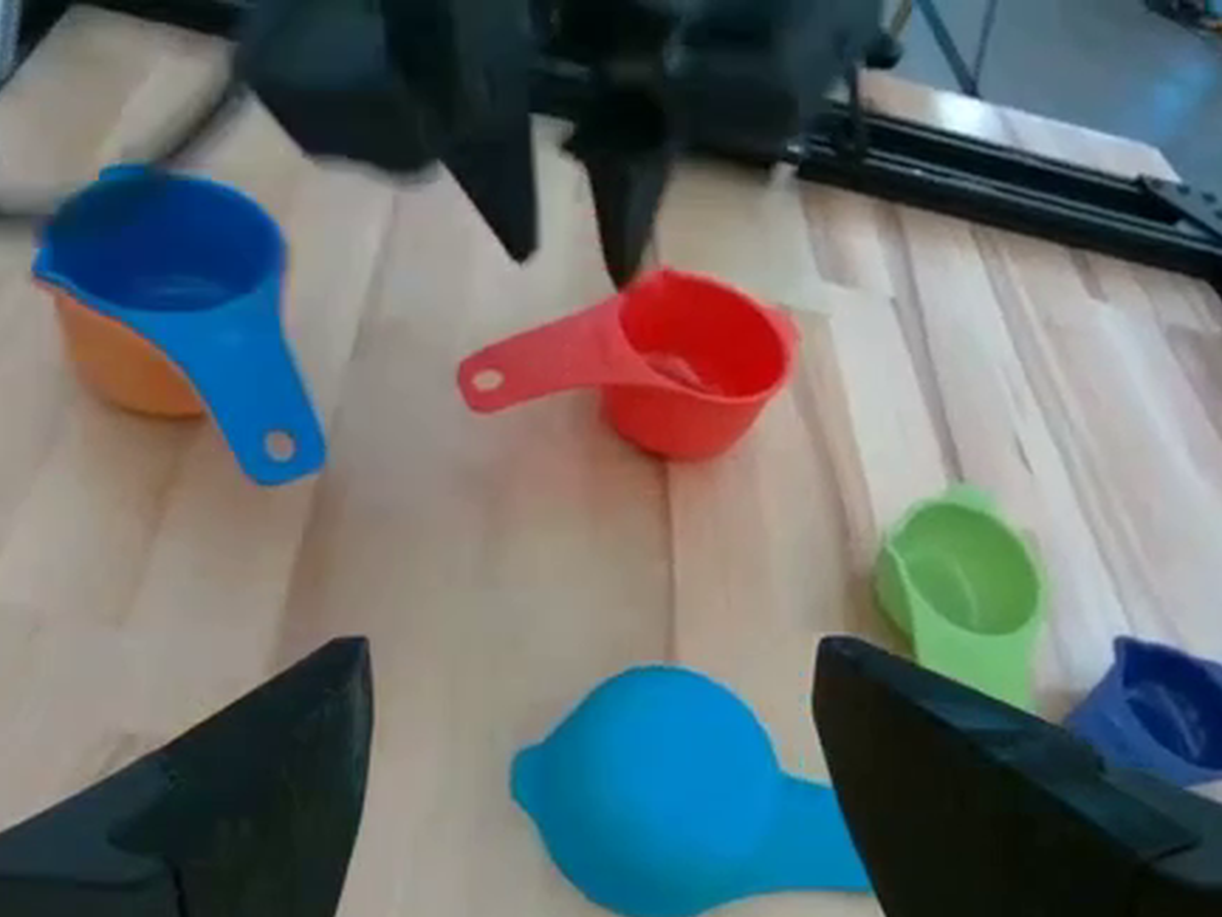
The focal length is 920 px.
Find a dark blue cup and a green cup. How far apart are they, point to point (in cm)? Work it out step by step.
Dark blue cup: pixel (1164, 715), depth ≈ 35.2 cm
Green cup: pixel (958, 577), depth ≈ 36.2 cm
Difference in the image plane ≈ 9.3 cm
Depth difference = 36.2 - 35.2 = 1.0 cm
Straight-line distance = √(difference in the image plane² + depth difference²) = √(9.3² + 1.0²) = 9.4 cm
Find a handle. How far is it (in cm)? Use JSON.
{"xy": [568, 354], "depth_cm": 35.2}
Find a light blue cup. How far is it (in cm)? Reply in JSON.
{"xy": [162, 244], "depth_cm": 35.0}
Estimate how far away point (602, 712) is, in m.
0.27
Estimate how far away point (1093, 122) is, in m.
2.86
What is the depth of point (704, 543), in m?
0.37
